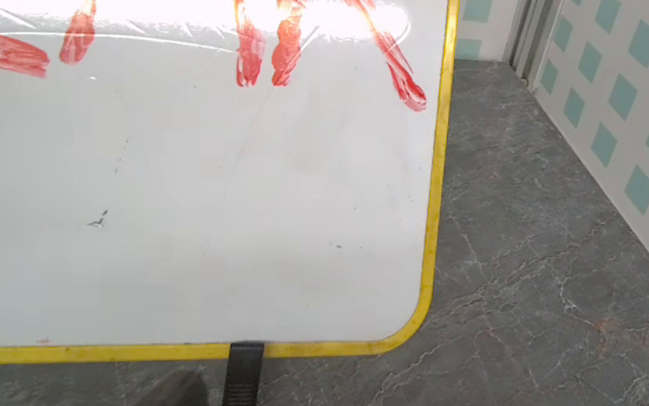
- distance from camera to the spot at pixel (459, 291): 30.9 centimetres.
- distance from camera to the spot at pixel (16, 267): 24.9 centimetres.
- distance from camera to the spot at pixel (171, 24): 24.2 centimetres.
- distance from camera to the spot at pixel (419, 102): 25.1 centimetres.
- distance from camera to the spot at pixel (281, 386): 26.7 centimetres.
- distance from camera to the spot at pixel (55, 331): 25.2 centimetres.
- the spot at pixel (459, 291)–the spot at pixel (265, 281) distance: 11.6 centimetres.
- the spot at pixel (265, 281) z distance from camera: 25.5 centimetres.
